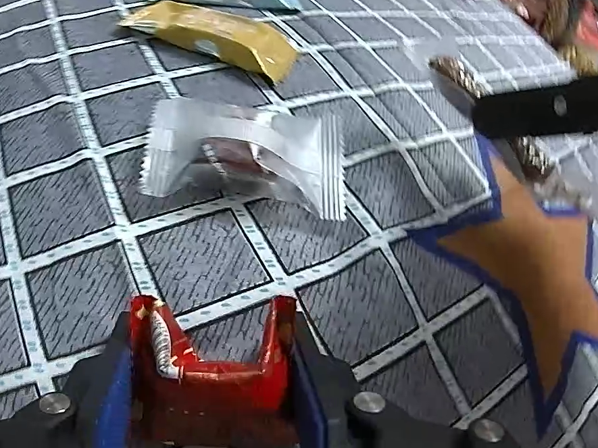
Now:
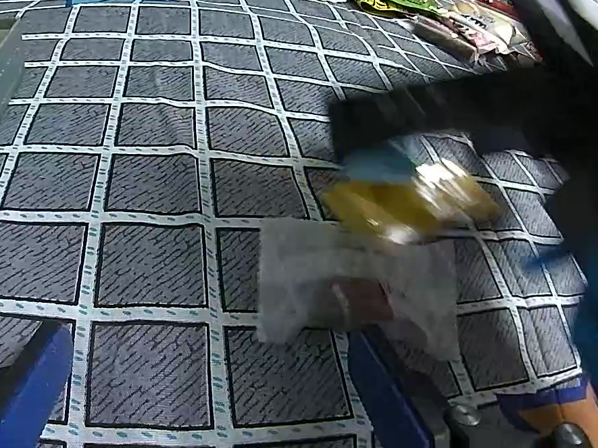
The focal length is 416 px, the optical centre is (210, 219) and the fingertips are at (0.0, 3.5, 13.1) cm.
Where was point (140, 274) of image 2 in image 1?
[51, 219]
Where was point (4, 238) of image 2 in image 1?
out of view
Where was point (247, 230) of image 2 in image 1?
[132, 149]
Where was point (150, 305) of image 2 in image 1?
[67, 241]
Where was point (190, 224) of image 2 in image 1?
[80, 161]
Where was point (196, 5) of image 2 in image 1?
out of view
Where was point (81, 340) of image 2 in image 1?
[20, 291]
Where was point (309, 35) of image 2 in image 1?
out of view
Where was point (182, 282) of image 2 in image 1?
[88, 212]
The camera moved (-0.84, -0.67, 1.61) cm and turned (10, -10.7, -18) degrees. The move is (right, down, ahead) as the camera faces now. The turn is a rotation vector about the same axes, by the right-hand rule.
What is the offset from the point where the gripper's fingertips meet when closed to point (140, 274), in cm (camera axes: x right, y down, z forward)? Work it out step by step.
Match in image 1: (51, 219)
Lens distortion: too large to triangulate
Depth ≈ 13.4 cm
Right of the camera = (x − centre x) × depth / focal length = (140 − 210) × 13.4 / 416 = -2.3 cm
Down from the camera = (y − centre y) × depth / focal length = (274 − 219) × 13.4 / 416 = 1.8 cm
From the fingertips = (right, down, depth) − fingertips = (-2.3, 1.8, 13.4) − (0.0, 3.5, 13.1) = (-2.3, -1.7, 0.3) cm
Is that point where the fingertips would close? maybe
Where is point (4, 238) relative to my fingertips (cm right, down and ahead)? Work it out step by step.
Match in image 1: out of view, so can't triangulate
Depth ≈ 13.6 cm
Right of the camera ≈ -7.4 cm
Down from the camera ≈ 0.7 cm
From the fingertips = (right, down, depth) − fingertips = (-7.4, 0.7, 13.6) − (0.0, 3.5, 13.1) = (-7.4, -2.8, 0.5) cm
Is that point where the fingertips would close? no
